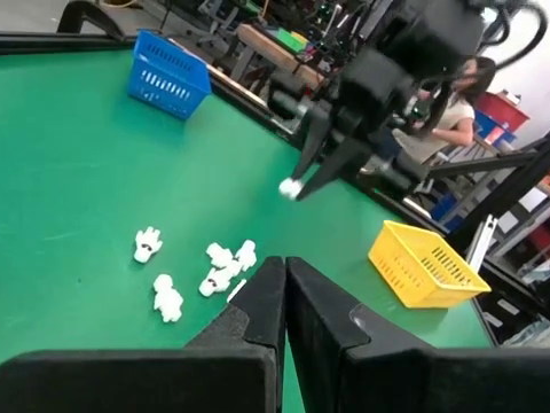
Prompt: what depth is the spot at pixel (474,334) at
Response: Estimated at 544 millimeters.

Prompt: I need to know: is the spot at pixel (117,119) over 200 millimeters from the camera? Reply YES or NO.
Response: YES

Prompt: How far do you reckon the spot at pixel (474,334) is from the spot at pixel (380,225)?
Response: Looks like 225 millimeters.

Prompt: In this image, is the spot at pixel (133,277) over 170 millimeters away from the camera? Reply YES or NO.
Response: YES

